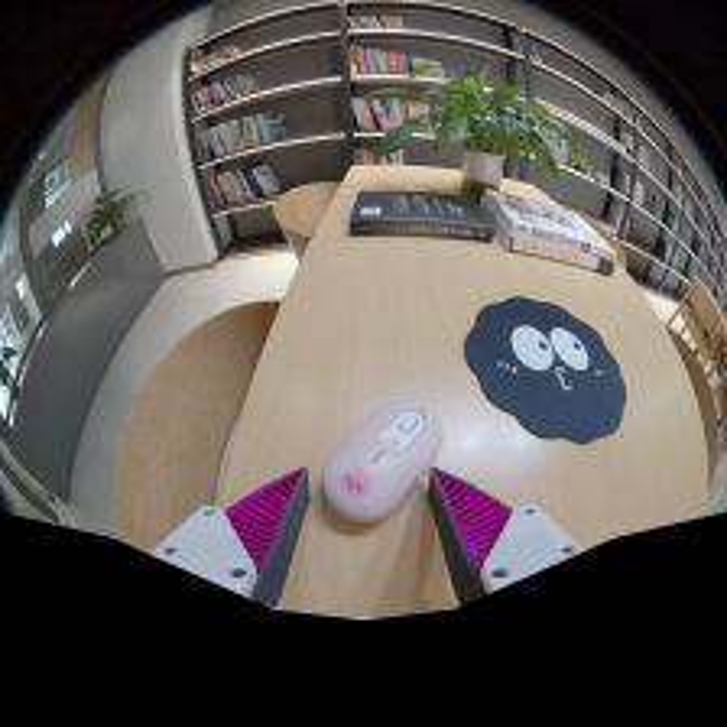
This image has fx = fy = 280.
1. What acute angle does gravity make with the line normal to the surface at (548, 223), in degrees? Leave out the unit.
1
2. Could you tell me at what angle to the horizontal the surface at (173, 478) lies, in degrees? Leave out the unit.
67
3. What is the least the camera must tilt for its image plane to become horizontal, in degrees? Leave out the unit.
39
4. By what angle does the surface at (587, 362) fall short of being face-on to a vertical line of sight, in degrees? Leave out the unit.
1
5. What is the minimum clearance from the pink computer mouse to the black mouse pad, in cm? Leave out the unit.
7.2
